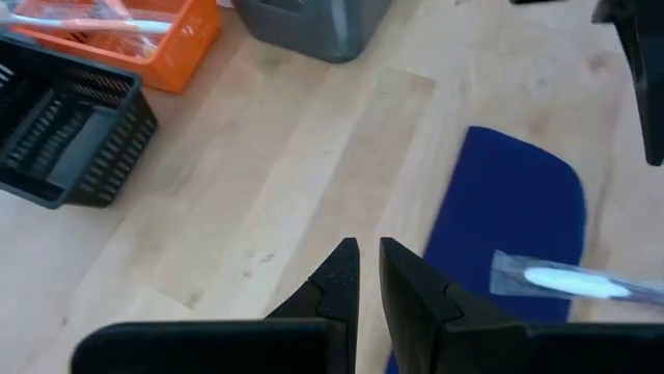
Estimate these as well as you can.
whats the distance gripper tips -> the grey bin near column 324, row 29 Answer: The gap is 21.9 centimetres.
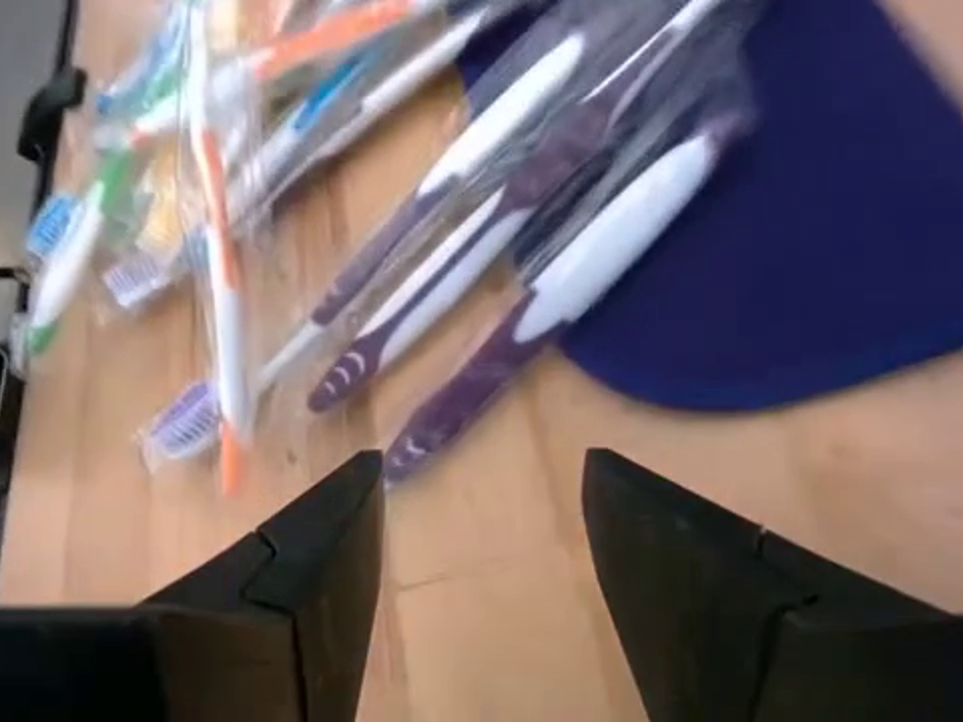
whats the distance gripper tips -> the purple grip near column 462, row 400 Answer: The gap is 5.7 centimetres.
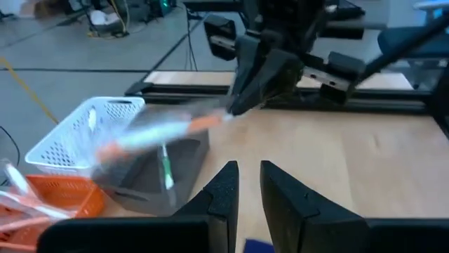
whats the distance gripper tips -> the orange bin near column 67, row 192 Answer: The gap is 41.7 centimetres.
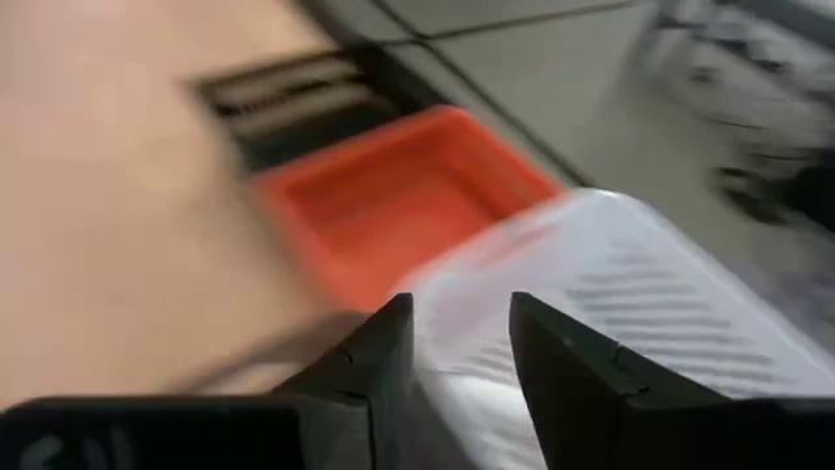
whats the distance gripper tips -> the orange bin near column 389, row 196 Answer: The gap is 19.7 centimetres.
